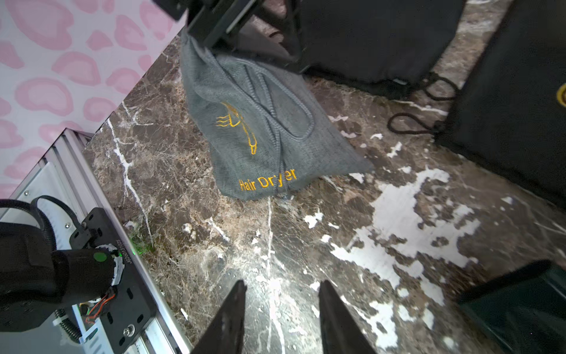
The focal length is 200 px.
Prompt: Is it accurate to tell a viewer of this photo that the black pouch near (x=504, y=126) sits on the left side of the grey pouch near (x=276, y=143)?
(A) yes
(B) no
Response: (B) no

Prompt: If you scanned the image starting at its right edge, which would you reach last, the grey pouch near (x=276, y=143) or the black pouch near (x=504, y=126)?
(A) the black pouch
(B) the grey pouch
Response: (B) the grey pouch

